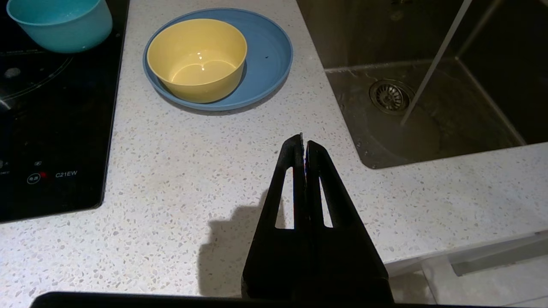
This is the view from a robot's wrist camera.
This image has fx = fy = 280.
1. point 247,109 vs point 375,75, which is further away
point 375,75
2. point 239,180 vs the yellow bowl @ 198,60, which is further away
the yellow bowl @ 198,60
3. point 302,54 vs point 26,270, which is further away
point 302,54
4. What depth would a depth sensor at the camera report for point 177,113 in centimeters? No need to be exact.
34 cm
5. the depth at point 334,118 in centimeters? No need to be exact.
34 cm
6. Roughly how far is the yellow bowl @ 198,60 from point 177,113 in the actual scene in centimeters? No need to be exact.
9 cm
